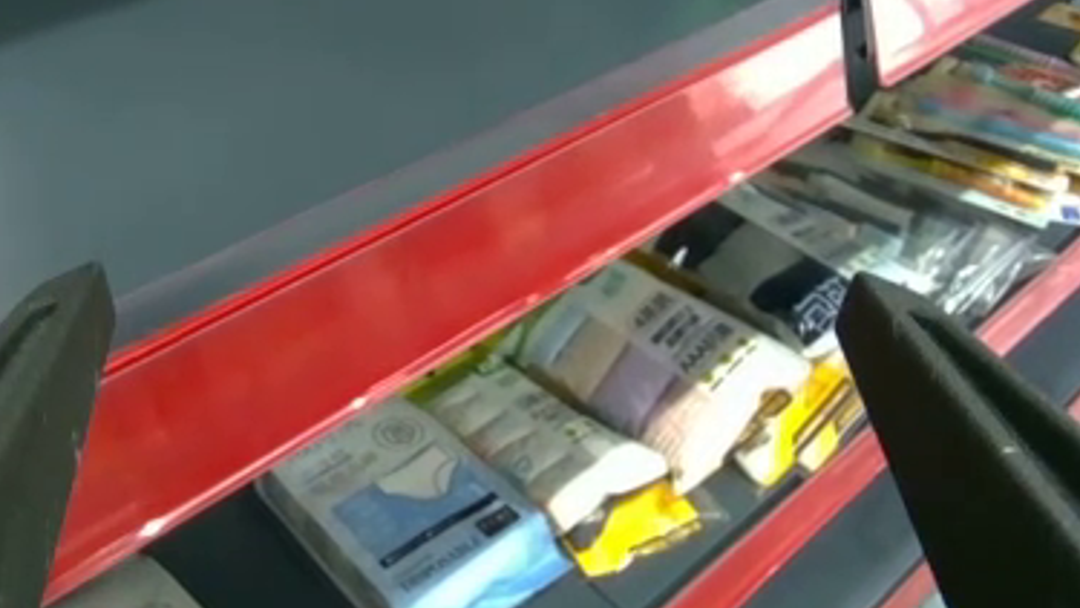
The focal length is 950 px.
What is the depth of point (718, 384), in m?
0.666
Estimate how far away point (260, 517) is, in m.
0.672
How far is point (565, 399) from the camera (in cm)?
72.9
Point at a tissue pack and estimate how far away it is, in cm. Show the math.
Pixel: (416, 525)
Opposite edges: (341, 585), (484, 464)
Span in the image = sqrt((484 - 341)^2 + (585 - 464)^2) = 187 px
True span: about 12.7 cm
Depth = focal length * true span / span in the image = 950 * 12.7 / 187 = 64.5 cm
